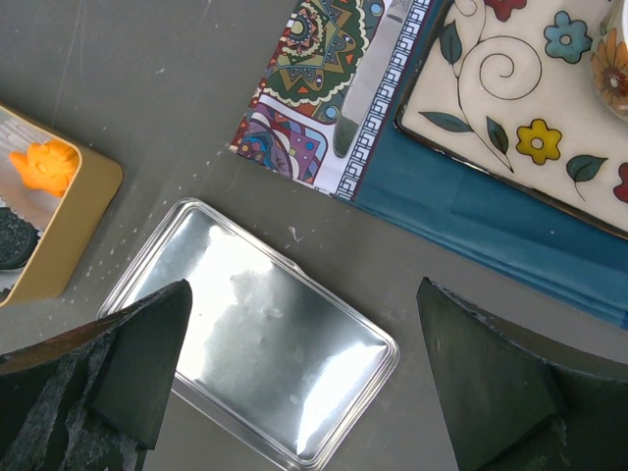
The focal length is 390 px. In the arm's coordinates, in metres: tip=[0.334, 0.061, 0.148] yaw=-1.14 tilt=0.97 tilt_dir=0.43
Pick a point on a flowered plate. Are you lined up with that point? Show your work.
Flowered plate: pixel (502, 98)
Spot straight below the gripper: (307, 283)
Gap right in the picture ≈ 0.140 m
Gap up in the picture ≈ 0.133 m
Picture right, in the arm's axes = (cos(yaw), sin(yaw)) = (cos(-1.14), sin(-1.14)) = (0.418, -0.909)
Picture up, in the arm's axes = (-sin(yaw), cos(yaw)) = (0.909, 0.418)
Move = gap right · picture right + gap up · picture up = 0.140 · (0.418, -0.909) + 0.133 · (0.909, 0.418) = (0.179, -0.072) m
New position = tip + move = (0.334, 0.061) + (0.179, -0.072) = (0.513, -0.011) m
Length of the move = √(0.179² + (-0.072)²) = 0.193 m
Lined up (within 0.02 m)? 0.193 ≥ 0.02, so no
